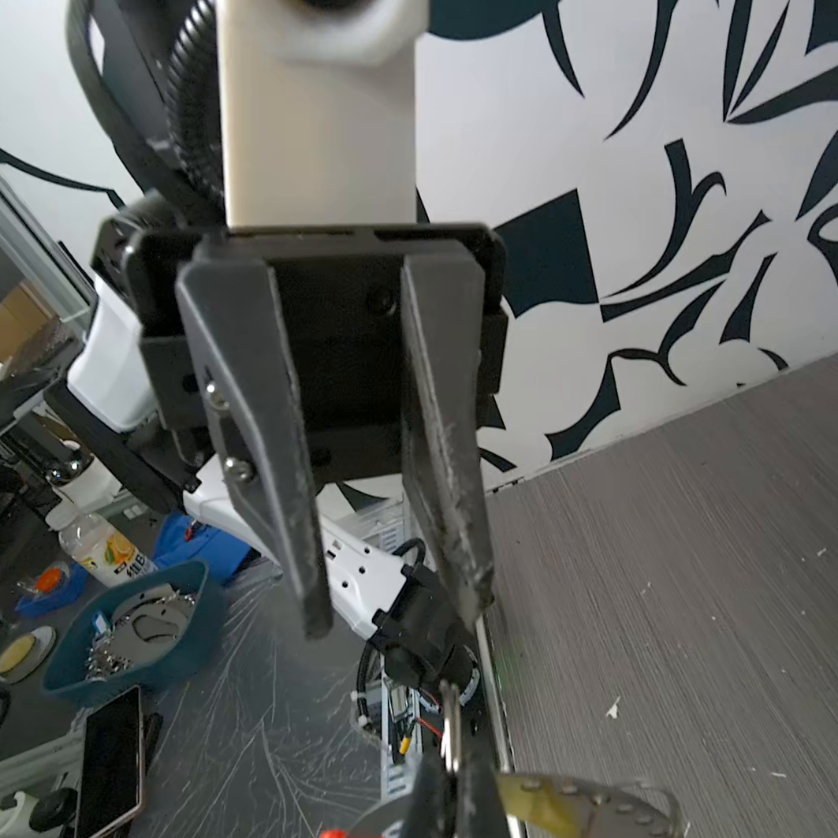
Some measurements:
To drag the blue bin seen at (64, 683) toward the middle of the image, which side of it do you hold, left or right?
Right.

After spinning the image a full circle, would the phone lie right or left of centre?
Left.

